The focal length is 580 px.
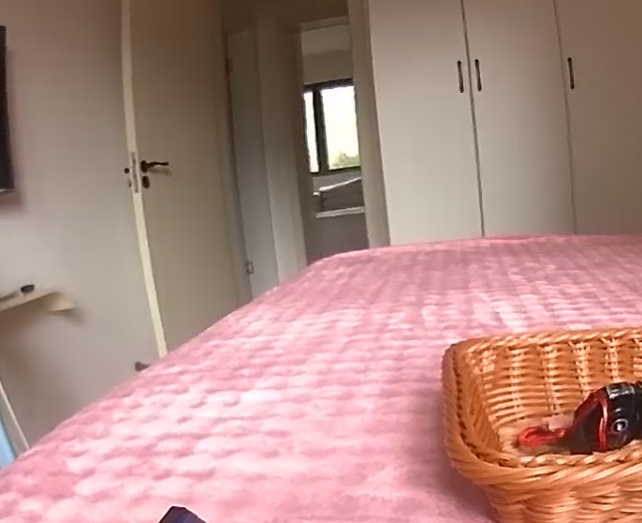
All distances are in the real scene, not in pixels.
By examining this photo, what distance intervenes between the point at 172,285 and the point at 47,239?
709 millimetres

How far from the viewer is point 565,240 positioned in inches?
50.73

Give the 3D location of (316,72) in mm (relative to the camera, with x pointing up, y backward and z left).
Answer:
(1451, -4289, 77)

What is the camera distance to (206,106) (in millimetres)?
2892

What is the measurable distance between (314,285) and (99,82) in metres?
1.575

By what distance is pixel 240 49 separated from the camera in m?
3.991

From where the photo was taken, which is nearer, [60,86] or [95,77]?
[60,86]

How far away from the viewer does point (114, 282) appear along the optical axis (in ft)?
7.043

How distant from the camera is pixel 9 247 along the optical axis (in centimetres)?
169.7

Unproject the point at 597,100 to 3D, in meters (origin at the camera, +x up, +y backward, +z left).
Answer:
(0.641, -1.940, -1.002)

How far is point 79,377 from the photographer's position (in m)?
1.907

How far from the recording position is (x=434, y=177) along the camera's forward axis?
2.134 meters

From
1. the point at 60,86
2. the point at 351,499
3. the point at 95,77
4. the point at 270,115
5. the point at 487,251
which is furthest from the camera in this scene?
the point at 270,115

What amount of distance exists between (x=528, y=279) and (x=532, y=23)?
150.7 cm

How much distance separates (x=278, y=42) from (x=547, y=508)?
4.131m

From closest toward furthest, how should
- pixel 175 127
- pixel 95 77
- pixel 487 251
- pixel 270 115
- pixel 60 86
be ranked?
pixel 487 251 < pixel 60 86 < pixel 95 77 < pixel 175 127 < pixel 270 115

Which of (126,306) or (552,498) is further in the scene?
(126,306)

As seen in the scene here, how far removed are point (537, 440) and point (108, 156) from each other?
2.159m

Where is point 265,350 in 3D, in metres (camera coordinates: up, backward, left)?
(-0.101, -0.664, 0.066)

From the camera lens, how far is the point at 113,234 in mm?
2167

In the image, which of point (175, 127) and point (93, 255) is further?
point (175, 127)

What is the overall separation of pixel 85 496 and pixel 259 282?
3.842 metres

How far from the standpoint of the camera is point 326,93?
4.398m
